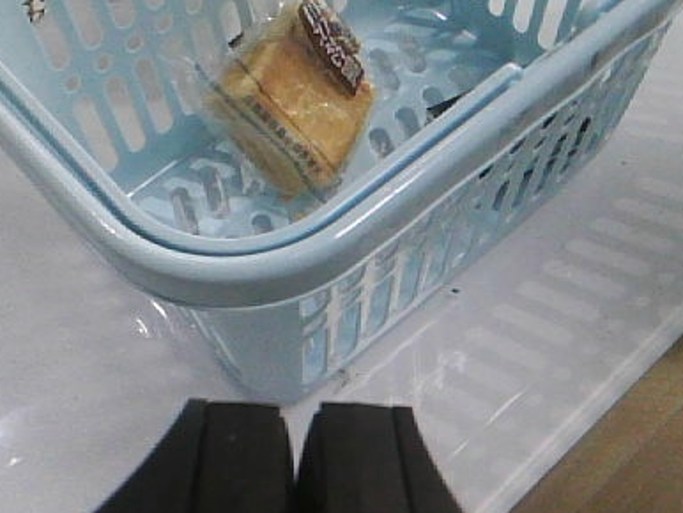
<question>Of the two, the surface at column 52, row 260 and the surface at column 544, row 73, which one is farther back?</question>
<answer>surface at column 52, row 260</answer>
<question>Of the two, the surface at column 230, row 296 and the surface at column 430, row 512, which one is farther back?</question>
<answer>surface at column 230, row 296</answer>
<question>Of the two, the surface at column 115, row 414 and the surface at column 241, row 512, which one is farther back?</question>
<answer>surface at column 115, row 414</answer>
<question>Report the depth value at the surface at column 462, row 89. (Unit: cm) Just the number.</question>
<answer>52.0</answer>
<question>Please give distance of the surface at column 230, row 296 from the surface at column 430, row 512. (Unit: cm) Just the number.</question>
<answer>17.1</answer>
